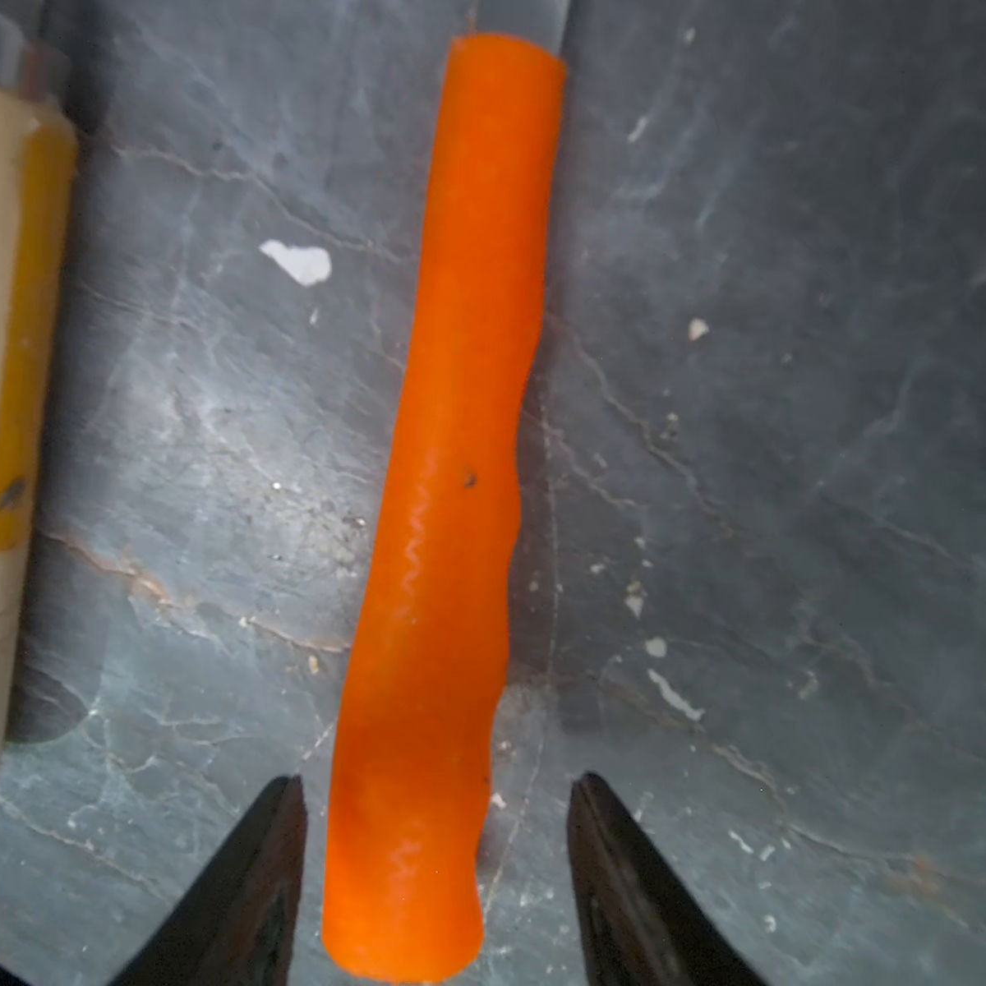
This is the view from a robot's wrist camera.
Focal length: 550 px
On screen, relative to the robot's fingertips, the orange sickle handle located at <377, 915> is lower.
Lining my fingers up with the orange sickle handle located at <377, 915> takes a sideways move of 1.0 centimeters to the left.
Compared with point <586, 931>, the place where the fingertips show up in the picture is higher.
